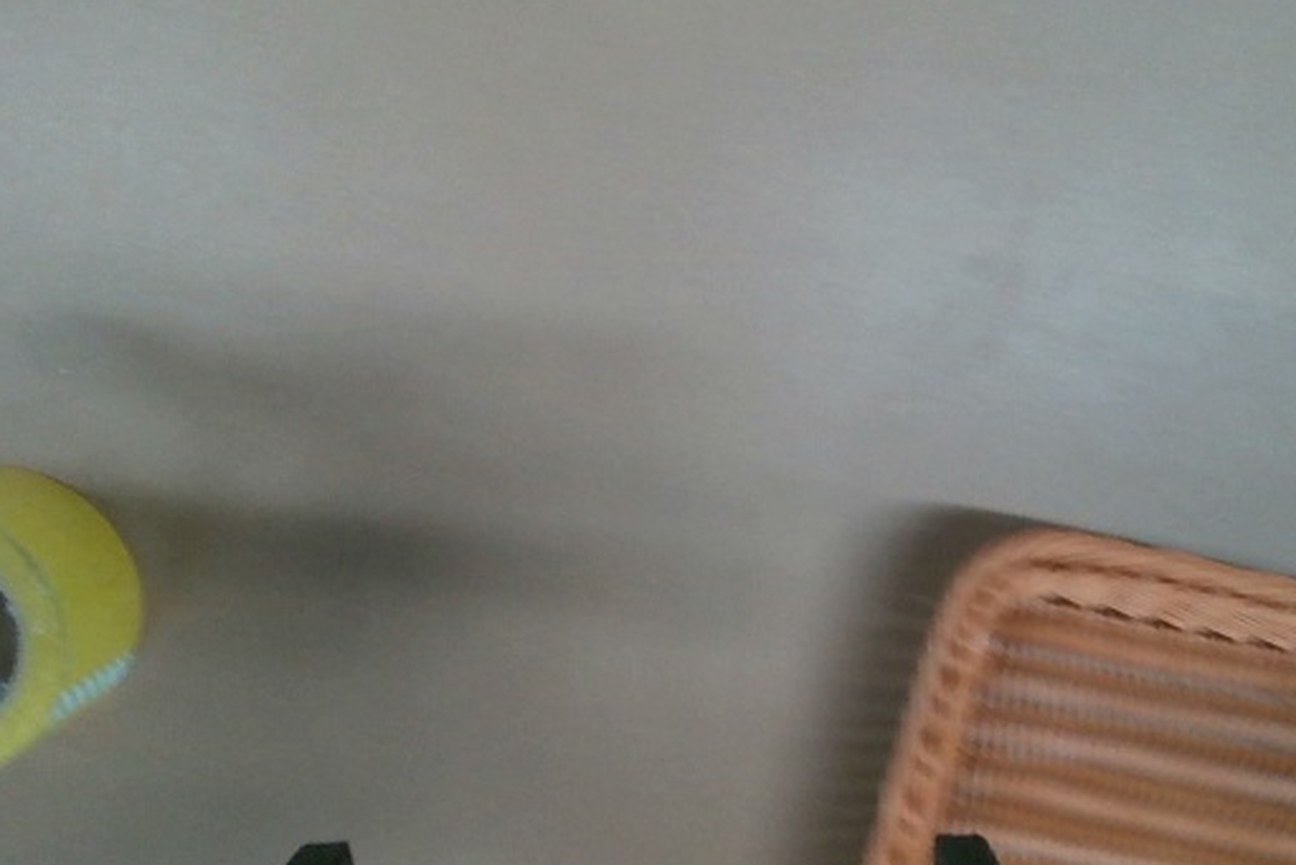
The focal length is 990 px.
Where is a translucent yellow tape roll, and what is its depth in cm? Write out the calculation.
Position in the image: (59, 564)
Opposite edges: (17, 470), (17, 752)
Size in the image = 752 - 470 = 282 px
Physical size ~ 10.1 cm
Distance from the camera = focal length * physical size / size in the image = 990 * 10.1 / 282 = 35.5 cm
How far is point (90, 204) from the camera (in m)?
0.347
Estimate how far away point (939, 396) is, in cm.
36.1
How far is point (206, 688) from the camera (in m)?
0.382
